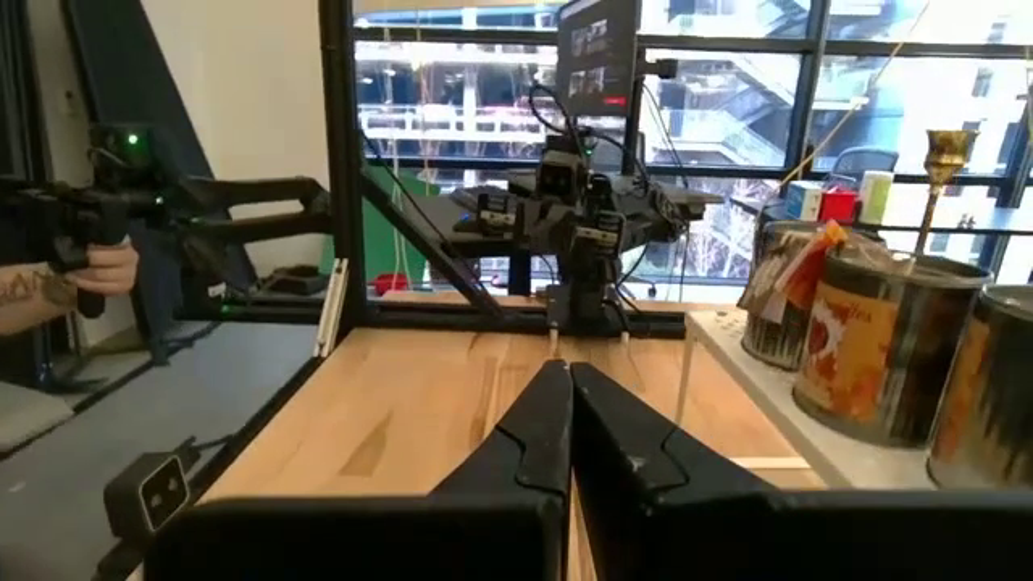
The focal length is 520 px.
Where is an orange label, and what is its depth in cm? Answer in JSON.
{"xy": [851, 317], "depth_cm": 27.3}
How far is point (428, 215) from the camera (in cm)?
137.1
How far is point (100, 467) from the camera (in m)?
1.718
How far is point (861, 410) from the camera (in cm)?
27.4
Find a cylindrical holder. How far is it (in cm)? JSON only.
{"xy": [888, 315], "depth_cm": 25.9}
